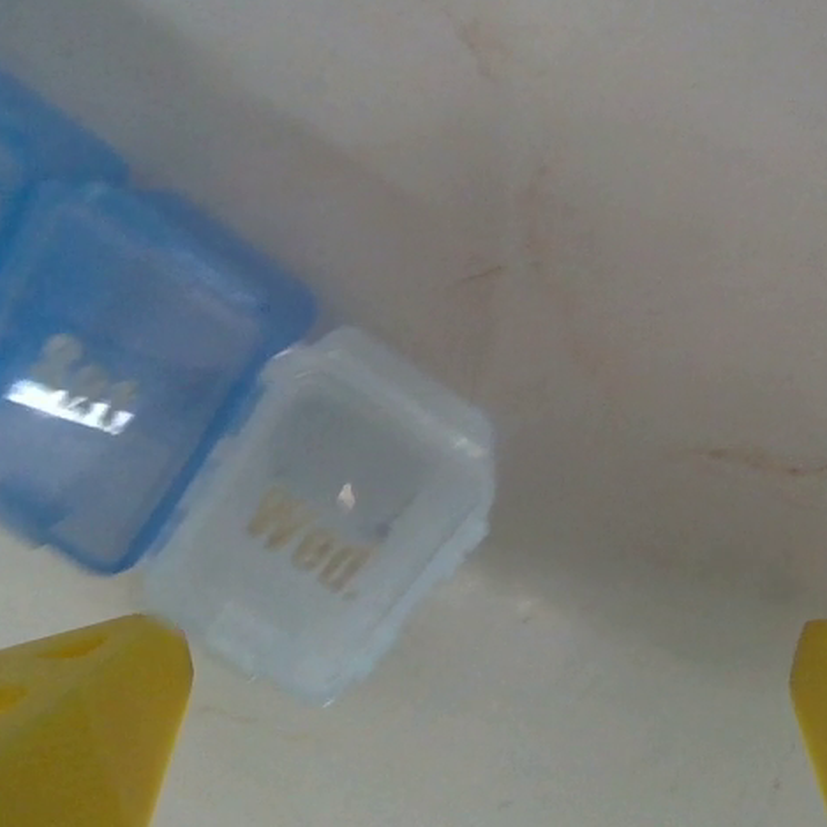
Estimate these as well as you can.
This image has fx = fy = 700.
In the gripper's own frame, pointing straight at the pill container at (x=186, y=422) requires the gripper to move up.
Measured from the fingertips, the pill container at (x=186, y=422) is 51 mm away.
